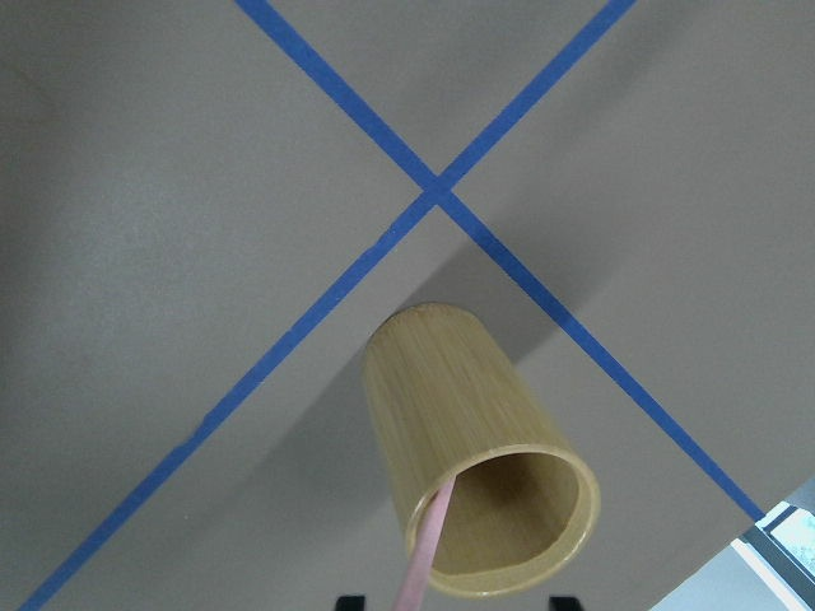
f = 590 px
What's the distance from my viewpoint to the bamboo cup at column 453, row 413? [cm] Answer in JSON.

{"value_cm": 23.8}

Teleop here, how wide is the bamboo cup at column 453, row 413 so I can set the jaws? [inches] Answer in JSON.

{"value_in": 2.9}

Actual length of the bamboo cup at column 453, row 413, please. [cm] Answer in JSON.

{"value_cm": 14.2}

